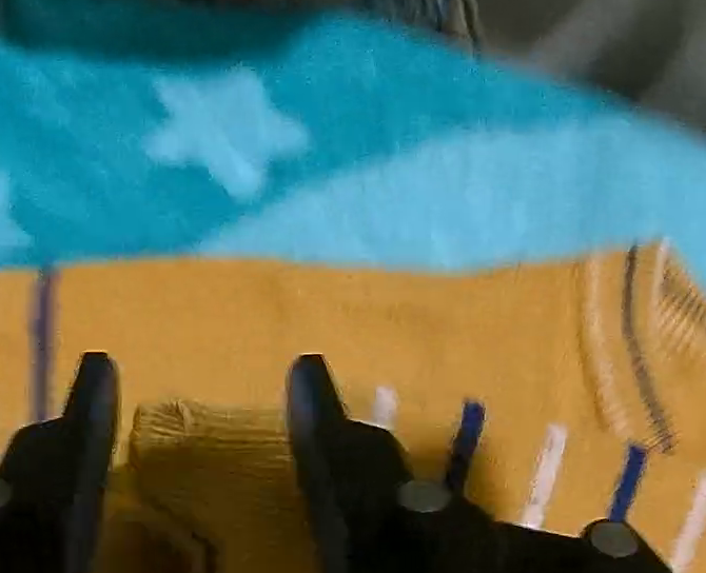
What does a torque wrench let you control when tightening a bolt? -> How much torque is applied
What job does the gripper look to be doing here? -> Handling or folding a garment
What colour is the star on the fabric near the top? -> The star is light blue.
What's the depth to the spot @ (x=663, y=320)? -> 15.6 centimetres
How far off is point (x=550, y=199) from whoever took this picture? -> 18.9 centimetres
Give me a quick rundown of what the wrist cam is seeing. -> Two dark gripper fingers reach in from the bottom over a piece of knitted clothing with stripes. Behind it lies a patterned cloth with a star on it, and there's a dim, blurry area at the top right.
